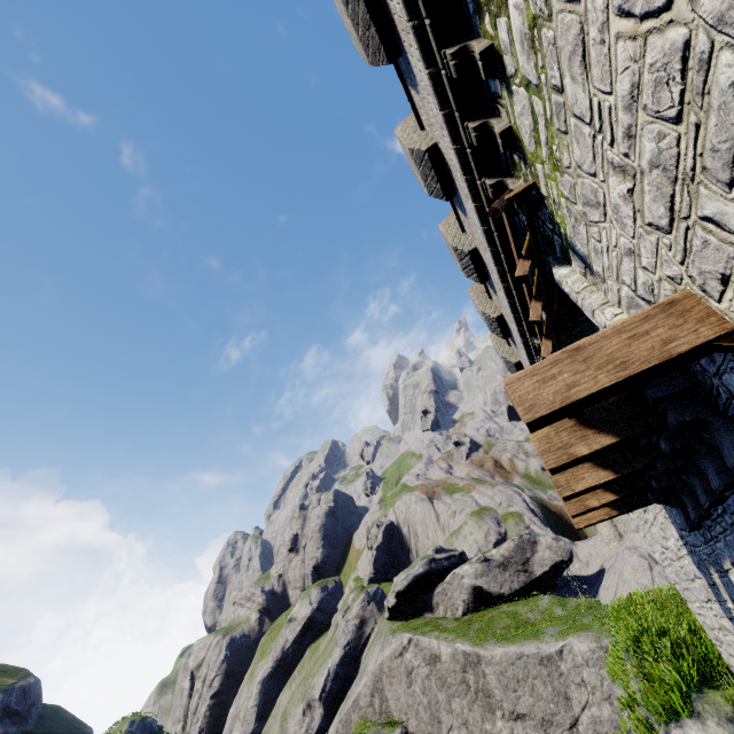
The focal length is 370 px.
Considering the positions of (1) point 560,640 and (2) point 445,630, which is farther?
(2) point 445,630

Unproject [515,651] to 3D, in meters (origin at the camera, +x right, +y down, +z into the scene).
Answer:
(10.33, 19.81, 25.52)

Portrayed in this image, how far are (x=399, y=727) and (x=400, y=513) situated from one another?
3604cm

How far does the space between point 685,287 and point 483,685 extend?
33.3 metres

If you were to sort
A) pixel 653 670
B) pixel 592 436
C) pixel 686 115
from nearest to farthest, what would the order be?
pixel 686 115, pixel 592 436, pixel 653 670

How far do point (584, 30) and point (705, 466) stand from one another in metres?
4.78

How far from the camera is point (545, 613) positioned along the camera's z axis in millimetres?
29922

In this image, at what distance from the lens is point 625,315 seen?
473 centimetres

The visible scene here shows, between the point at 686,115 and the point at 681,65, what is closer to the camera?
the point at 681,65

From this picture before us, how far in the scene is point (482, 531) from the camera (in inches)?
1973

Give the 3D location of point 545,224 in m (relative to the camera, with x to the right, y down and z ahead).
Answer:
(2.79, -2.24, 5.75)

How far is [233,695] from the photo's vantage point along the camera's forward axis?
5628 centimetres

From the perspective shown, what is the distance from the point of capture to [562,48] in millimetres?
3211

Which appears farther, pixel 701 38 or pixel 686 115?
pixel 686 115

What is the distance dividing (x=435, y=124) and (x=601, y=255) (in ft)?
14.2

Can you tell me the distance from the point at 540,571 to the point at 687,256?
138ft

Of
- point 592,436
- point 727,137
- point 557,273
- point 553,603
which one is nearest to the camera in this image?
point 727,137

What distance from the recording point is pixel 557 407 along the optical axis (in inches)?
132

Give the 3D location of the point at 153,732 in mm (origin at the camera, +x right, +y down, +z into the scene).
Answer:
(-18923, 32317, 32469)

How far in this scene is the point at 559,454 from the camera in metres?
4.55

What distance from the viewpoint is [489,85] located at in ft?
16.5

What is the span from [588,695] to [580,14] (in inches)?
1246

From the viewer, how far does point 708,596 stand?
8.23 metres
